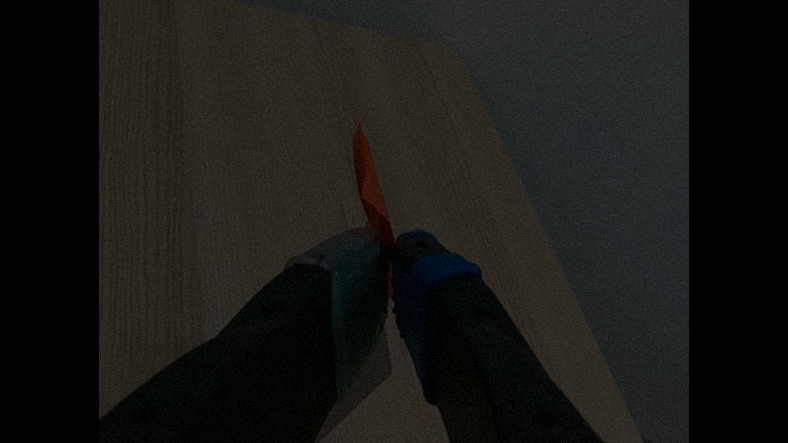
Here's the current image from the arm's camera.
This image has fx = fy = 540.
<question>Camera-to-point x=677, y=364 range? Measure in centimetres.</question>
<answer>The estimated depth of point x=677, y=364 from the camera is 106.2 centimeters.</answer>
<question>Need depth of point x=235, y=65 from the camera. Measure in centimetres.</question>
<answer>Seen from the camera, point x=235, y=65 lies at a depth of 60.4 centimeters.</answer>
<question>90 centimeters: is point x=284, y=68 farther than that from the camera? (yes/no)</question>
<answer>No</answer>
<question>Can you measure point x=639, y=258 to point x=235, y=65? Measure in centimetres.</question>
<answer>The distance of point x=639, y=258 from point x=235, y=65 is about 72.7 centimeters.</answer>
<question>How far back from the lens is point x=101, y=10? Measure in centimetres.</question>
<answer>Measured from the camera, point x=101, y=10 is 57.5 centimeters away.</answer>
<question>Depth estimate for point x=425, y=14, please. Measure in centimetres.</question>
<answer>The distance between the lens and point x=425, y=14 is 77.7 centimeters.</answer>
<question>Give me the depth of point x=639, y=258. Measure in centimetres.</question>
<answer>The estimated depth of point x=639, y=258 from the camera is 91.9 centimeters.</answer>
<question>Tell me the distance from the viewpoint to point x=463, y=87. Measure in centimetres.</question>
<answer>In camera coordinates, point x=463, y=87 has a depth of 75.3 centimeters.</answer>
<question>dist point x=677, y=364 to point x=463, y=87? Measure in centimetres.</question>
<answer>The vector from point x=677, y=364 to point x=463, y=87 has a length of 76.3 centimeters.</answer>
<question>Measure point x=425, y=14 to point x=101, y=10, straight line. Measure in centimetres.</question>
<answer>Measured in 3D, the distance from point x=425, y=14 to point x=101, y=10 is 40.8 centimeters.</answer>
